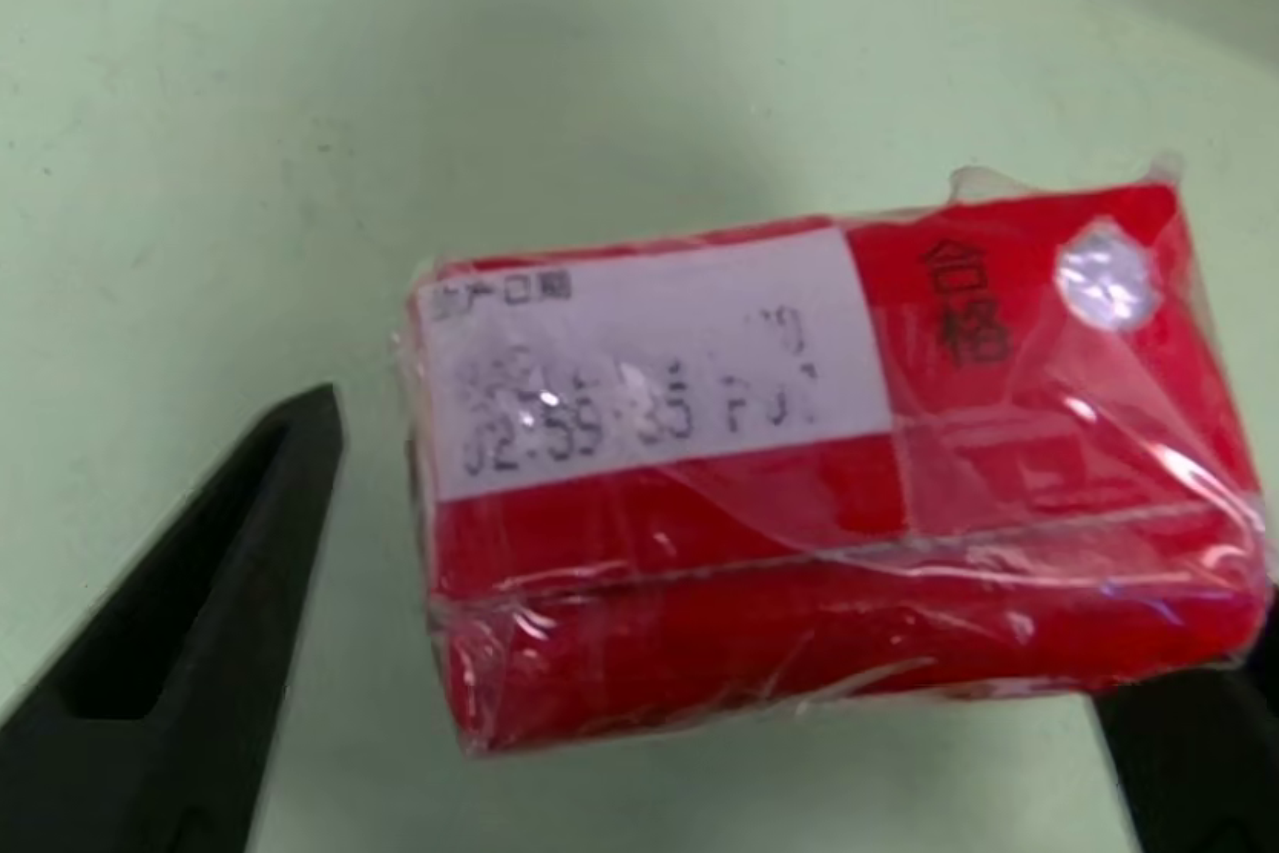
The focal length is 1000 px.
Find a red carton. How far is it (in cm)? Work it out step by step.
Pixel: (824, 470)
Opposite edges: (418, 514), (1240, 420)
Size in pixels = √((1240 - 418)² + (514 - 420)²) = 827 px
Actual size ≈ 4.6 cm
Distance from the camera = focal length · actual size / size in pixels = 1000 · 4.6 / 827 = 5.6 cm
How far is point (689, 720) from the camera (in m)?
0.058
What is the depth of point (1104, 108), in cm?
14.9
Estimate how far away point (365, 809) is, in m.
0.140
